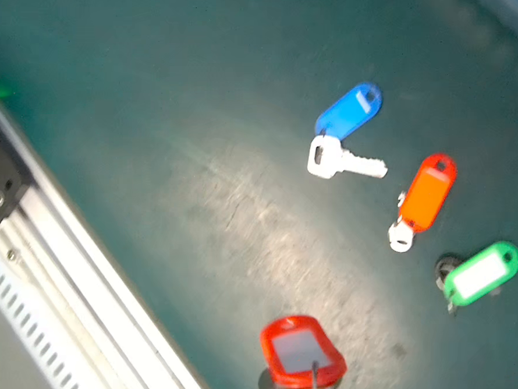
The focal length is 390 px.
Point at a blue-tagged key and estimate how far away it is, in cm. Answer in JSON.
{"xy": [359, 103], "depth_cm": 25.9}
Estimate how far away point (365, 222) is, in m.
0.268
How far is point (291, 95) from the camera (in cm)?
27.6
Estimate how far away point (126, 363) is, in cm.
33.9
